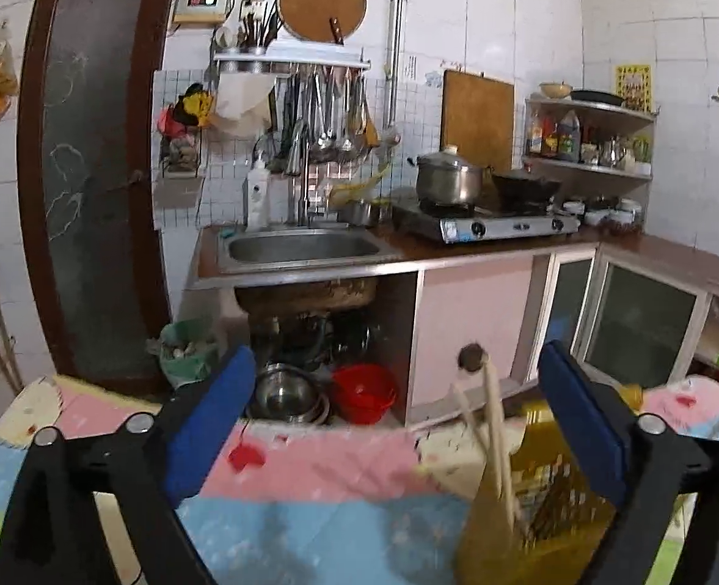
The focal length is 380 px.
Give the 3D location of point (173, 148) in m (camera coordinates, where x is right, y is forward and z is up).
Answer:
(-0.612, 1.051, 0.439)

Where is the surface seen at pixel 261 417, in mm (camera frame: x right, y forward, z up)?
(-323, 1160, -410)

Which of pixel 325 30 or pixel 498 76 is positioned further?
pixel 498 76

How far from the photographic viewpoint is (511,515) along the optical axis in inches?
7.00

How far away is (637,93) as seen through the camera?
1441mm

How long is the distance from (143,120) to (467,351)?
149.5cm

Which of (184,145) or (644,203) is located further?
(644,203)

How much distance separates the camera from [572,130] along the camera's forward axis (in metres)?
1.591

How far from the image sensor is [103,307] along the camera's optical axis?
1.328 metres

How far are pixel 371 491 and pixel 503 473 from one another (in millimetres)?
169

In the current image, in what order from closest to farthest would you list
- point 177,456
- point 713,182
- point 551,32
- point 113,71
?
point 177,456
point 113,71
point 713,182
point 551,32

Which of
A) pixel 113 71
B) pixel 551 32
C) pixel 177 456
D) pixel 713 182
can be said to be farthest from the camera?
pixel 551 32

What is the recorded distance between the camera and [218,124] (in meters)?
1.110

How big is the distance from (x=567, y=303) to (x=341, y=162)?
3.635 ft

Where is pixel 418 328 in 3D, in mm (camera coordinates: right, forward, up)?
(192, 1223, -119)

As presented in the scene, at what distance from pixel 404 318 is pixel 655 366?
1075mm

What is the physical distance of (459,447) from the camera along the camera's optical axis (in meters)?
0.377

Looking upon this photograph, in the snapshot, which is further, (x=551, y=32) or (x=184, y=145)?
(x=551, y=32)

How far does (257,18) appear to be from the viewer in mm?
1085

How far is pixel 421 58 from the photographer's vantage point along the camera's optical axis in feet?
4.575

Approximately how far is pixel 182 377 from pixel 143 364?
1.755 ft

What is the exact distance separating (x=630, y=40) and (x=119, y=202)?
267.9cm

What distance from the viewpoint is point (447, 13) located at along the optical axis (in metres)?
1.346
